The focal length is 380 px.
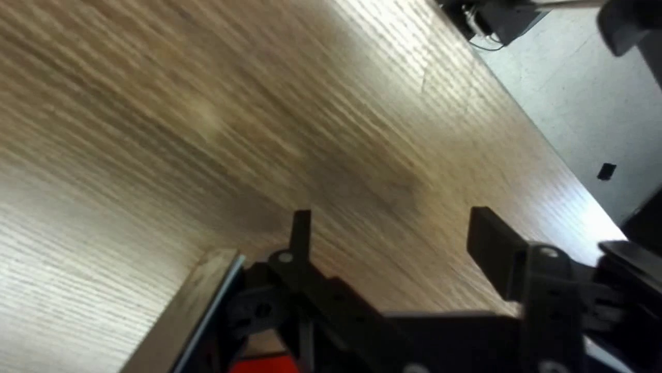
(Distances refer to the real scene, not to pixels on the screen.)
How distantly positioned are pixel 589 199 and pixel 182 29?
232 mm

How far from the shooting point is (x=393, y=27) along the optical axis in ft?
0.53

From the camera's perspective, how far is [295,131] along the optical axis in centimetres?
17.0

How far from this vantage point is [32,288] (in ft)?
0.57

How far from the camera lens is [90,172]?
6.25 inches

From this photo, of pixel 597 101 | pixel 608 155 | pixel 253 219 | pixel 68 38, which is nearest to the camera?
pixel 68 38

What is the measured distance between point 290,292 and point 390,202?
0.10 metres

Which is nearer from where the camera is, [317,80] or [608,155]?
[317,80]

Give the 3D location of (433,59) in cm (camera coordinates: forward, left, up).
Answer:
(17.0, -4.6, 5.7)

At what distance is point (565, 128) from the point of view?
979 mm

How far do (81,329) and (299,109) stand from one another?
0.15m

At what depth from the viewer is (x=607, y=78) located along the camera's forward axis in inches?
37.05

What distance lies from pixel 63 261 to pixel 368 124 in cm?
15.2

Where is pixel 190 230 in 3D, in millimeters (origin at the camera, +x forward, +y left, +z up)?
(178, 66, -20)

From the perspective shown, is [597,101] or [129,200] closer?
[129,200]

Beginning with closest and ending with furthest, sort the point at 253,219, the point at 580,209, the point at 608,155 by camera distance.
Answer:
1. the point at 253,219
2. the point at 580,209
3. the point at 608,155

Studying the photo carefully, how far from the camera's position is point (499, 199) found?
0.682 ft

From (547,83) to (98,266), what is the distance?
100.0 cm

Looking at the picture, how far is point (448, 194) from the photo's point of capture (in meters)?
0.20

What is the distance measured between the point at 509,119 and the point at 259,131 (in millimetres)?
123

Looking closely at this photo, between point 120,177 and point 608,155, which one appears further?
point 608,155

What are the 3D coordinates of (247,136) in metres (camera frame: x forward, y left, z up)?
(0.166, 0.037, 0.022)

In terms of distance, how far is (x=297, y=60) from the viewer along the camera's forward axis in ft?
0.52
